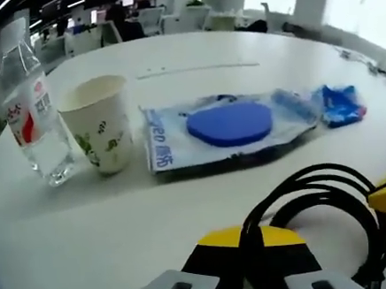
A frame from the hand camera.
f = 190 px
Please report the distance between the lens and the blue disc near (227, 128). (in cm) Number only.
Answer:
20.6
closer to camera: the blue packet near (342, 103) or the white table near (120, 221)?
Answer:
white table
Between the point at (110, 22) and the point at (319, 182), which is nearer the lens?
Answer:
point at (319, 182)
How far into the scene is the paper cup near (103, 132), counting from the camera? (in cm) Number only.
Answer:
15.1
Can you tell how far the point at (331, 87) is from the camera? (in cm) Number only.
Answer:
33.5
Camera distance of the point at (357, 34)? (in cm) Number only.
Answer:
130.7
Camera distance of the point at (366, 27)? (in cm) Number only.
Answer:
113.8
